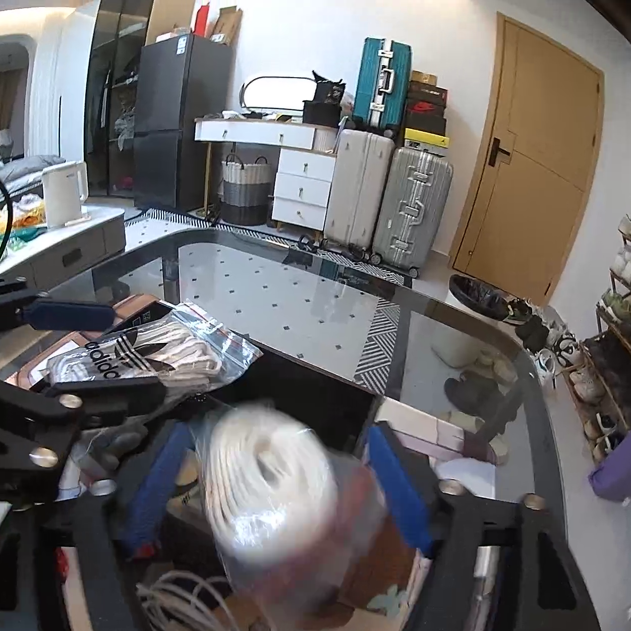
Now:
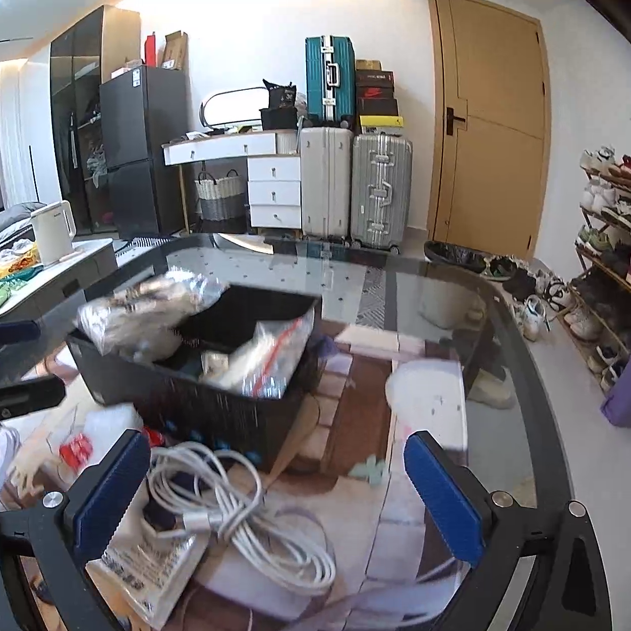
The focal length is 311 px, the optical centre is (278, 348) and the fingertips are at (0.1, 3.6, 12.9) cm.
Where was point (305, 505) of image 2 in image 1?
out of view
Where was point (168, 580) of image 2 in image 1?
out of view
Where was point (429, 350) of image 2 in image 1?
[468, 445]
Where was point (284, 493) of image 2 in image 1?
[294, 625]
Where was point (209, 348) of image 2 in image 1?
[215, 410]
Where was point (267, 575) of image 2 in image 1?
out of view
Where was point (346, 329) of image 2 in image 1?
[384, 403]
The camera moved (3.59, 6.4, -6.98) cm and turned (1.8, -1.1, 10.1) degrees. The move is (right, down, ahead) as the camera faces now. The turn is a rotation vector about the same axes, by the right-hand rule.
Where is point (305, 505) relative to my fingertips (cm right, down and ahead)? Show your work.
Same point in image 1: out of view, so can't triangulate
Depth by eye: about 18.3 cm
Right of the camera: about 1.8 cm
Down from the camera: about 10.2 cm
From the fingertips = (right, down, depth) - fingertips = (1.8, 10.2, 18.3) - (0.1, 3.6, 12.9) = (1.7, 6.6, 5.4) cm
Between the fingers? no
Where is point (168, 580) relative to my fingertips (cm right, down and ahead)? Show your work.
Same point in image 1: out of view, so can't triangulate
Depth by eye: about 12.1 cm
Right of the camera: about -5.8 cm
Down from the camera: about 12.1 cm
From the fingertips = (right, down, depth) - fingertips = (-5.8, 12.1, 12.1) - (0.1, 3.6, 12.9) = (-5.9, 8.5, -0.8) cm
Between the fingers? no
